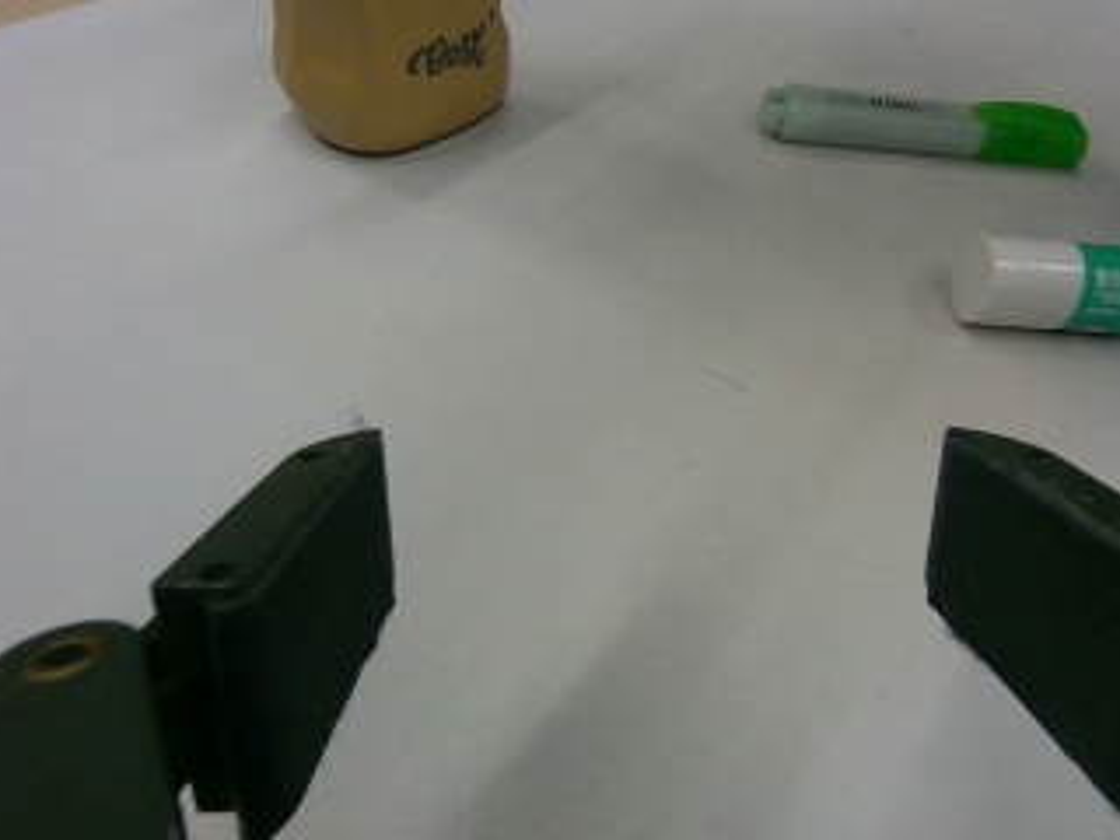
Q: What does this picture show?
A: Two dark gripper jaws reach over a white surface holding a tan object with dark lettering, a marker with a green cap, and a white and teal cylinder partly out of view.
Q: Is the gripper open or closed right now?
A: The gripper is open, with a wide gap between its two dark jaws.
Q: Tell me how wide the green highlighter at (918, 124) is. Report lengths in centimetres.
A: about 2.1cm
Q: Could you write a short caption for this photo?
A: A robot gripper faces a few everyday items on a white surface.
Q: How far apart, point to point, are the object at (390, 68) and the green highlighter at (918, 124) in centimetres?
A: about 18.9cm
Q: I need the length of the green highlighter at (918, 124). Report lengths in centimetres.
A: about 12.3cm
